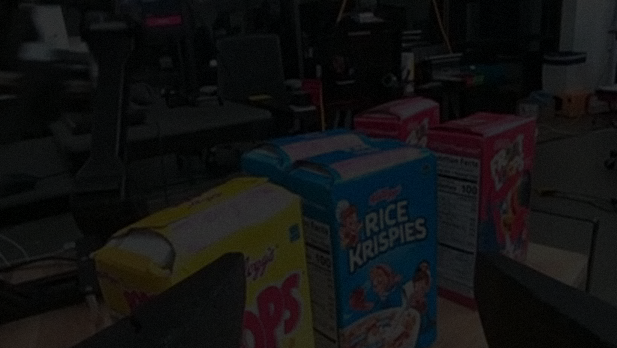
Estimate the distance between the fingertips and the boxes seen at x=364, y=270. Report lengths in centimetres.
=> 16.8
